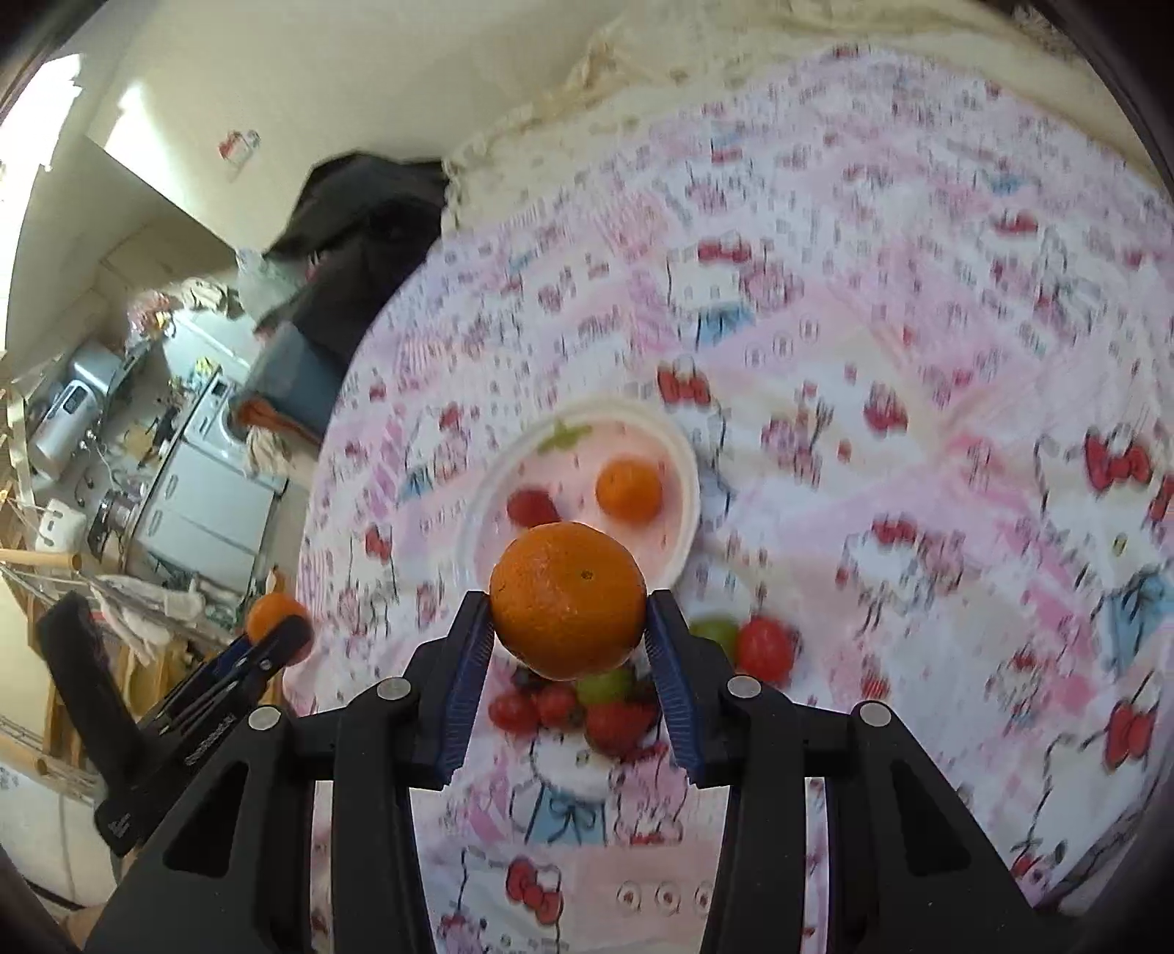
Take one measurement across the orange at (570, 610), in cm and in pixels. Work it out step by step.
True size ≈ 4.2 cm
Edges: (553, 523), (583, 676)
Apparent size = √((583 − 553)² + (676 − 523)²) = 156 px
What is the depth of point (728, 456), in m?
0.271
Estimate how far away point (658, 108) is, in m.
0.680
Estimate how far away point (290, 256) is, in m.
0.969
